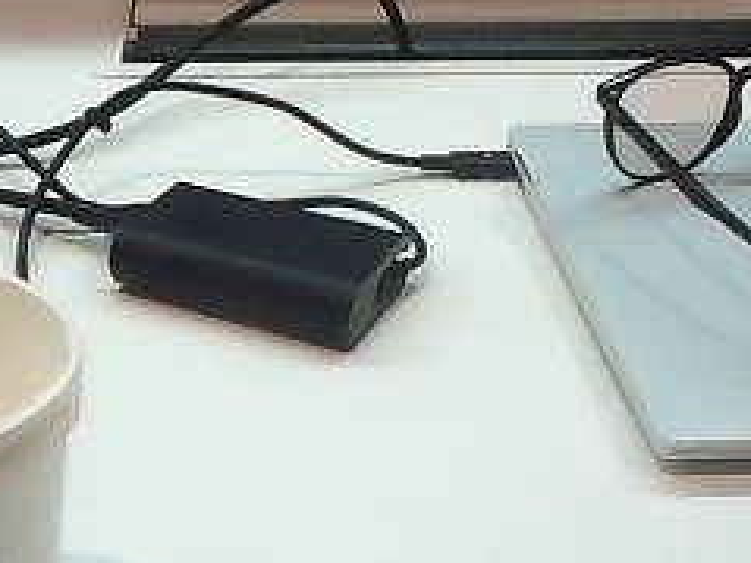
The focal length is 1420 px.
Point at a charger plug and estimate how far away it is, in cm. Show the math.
Location: (281, 268)
Opposite edges: (116, 223), (396, 298)
Apparent span = √((396 - 116)² + (298 - 223)²) = 290 px
True span ≈ 9.8 cm
Distance from the camera = focal length × true span / apparent span = 1420 × 9.8 / 290 = 48.0 cm
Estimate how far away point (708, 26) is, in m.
0.723
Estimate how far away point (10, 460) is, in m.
0.261
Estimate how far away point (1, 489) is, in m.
0.263
